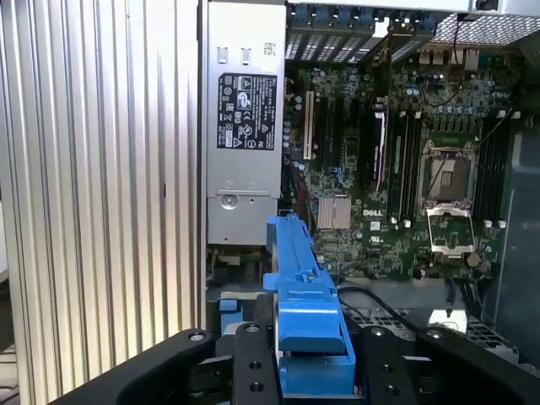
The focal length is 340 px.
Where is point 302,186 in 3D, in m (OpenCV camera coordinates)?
(0.038, -0.024, 0.387)

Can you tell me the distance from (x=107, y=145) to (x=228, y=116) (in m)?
0.255

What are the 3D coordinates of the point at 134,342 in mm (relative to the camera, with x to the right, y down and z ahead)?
(-206, 208, 508)

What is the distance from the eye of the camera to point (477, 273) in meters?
0.483

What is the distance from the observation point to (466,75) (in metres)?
0.439

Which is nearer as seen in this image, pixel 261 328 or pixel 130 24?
pixel 261 328

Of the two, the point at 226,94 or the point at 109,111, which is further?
the point at 109,111

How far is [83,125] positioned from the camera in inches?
18.16

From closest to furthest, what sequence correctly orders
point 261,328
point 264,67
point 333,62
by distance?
point 261,328 < point 264,67 < point 333,62

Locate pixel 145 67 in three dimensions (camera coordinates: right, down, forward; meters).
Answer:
(-0.168, -0.191, 0.451)

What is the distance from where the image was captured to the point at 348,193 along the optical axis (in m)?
0.458

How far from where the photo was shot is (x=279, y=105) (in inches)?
11.65

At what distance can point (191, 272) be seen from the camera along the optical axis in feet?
1.641

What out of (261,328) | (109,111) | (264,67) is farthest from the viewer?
(109,111)

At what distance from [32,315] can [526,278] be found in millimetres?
708

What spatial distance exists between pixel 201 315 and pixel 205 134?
0.555 feet

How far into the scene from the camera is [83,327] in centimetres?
50.6

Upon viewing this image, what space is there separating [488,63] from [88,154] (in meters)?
0.559

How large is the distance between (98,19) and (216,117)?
11.34 inches

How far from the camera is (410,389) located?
0.079 m

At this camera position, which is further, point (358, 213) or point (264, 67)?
point (358, 213)

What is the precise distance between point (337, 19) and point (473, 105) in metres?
0.254

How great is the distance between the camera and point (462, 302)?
0.500 meters
